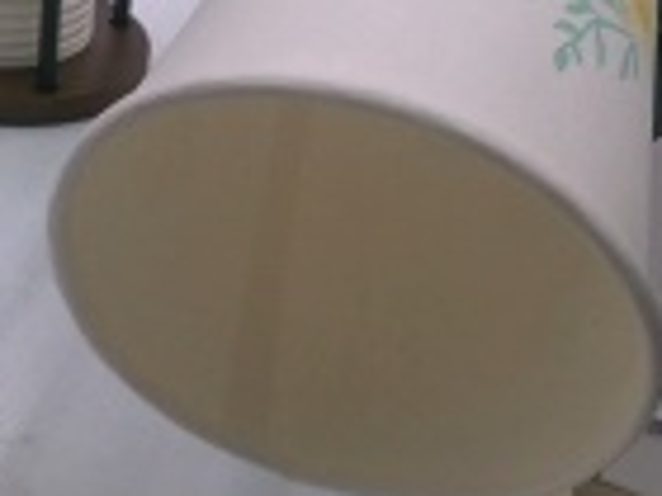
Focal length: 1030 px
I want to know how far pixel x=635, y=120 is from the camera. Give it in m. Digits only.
0.112
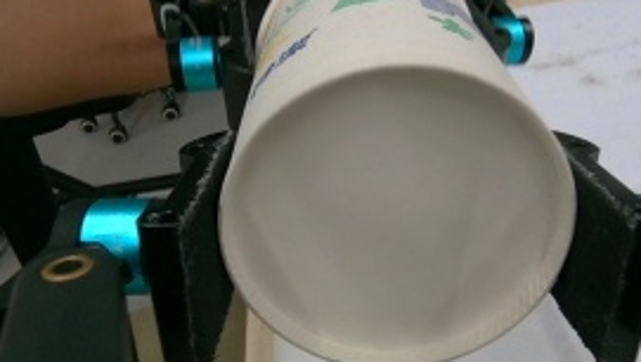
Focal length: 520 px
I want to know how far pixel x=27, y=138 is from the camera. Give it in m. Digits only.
0.436
